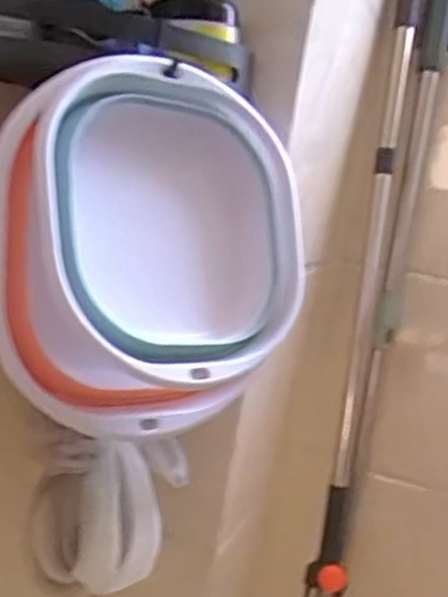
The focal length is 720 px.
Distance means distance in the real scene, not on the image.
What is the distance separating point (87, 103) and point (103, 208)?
75 mm

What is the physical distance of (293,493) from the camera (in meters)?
1.15

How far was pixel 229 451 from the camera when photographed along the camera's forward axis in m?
0.77

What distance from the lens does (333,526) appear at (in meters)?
0.92

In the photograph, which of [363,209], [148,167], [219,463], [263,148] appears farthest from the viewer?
[363,209]

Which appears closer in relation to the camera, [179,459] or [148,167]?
[148,167]

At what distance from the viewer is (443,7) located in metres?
0.93

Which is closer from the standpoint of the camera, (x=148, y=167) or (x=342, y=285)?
(x=148, y=167)

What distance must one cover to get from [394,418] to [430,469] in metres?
0.09

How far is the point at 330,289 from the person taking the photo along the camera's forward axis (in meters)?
0.99

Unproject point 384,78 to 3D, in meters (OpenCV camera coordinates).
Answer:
(0.197, -0.268, 0.926)

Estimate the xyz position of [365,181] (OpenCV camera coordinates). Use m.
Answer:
(0.183, -0.149, 0.961)

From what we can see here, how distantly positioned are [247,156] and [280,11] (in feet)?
0.81

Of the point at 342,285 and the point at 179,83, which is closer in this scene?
the point at 179,83

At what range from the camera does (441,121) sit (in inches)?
37.39

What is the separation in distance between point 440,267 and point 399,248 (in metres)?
0.07

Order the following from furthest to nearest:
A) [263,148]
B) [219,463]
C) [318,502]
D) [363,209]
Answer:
[318,502], [363,209], [219,463], [263,148]

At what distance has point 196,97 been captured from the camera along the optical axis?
57.9 cm

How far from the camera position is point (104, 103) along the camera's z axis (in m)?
0.52

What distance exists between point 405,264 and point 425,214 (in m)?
0.07

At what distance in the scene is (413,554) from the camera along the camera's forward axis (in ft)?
3.81

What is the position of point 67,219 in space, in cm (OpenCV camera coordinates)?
(-11.3, -5.6, 52.0)

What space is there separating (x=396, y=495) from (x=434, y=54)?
2.195ft
